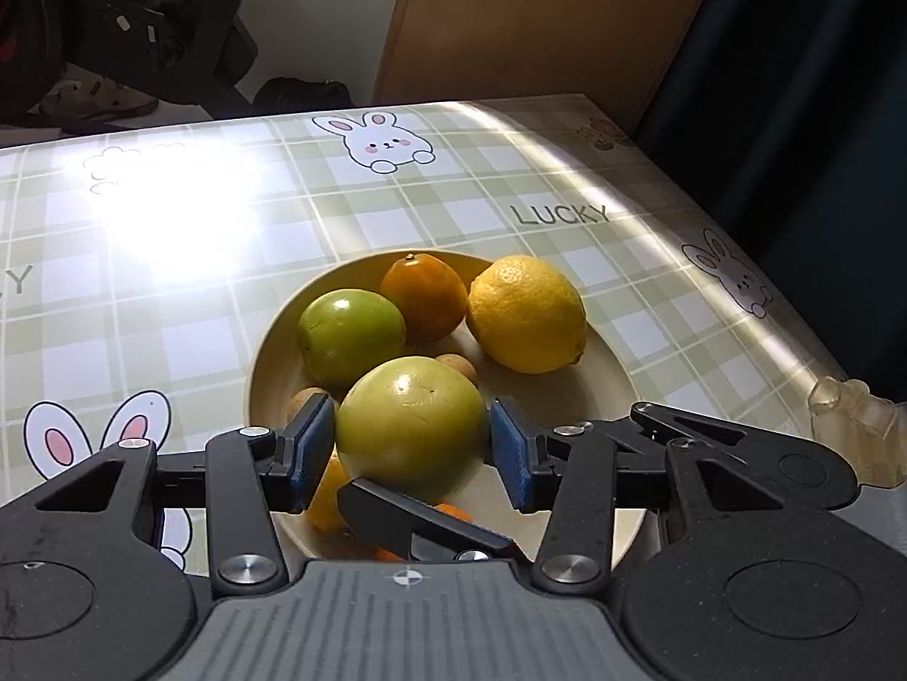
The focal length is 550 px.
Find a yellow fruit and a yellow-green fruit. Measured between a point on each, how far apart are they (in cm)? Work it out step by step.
Yellow fruit: at (528, 320), depth ≈ 25.1 cm
Yellow-green fruit: at (410, 425), depth ≈ 13.3 cm
Offset in the image plane ≈ 5.8 cm
Depth offset = 25.1 − 13.3 = 11.8 cm
Straight-line distance = √(offset in the image plane² + depth offset²) = √(5.8² + 11.8²) = 13.1 cm
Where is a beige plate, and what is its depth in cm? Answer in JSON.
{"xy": [593, 390], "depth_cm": 27.5}
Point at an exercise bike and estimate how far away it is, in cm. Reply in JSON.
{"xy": [10, 18], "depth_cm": 74.8}
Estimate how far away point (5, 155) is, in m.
0.304
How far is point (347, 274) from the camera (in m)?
0.273
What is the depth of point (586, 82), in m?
0.567
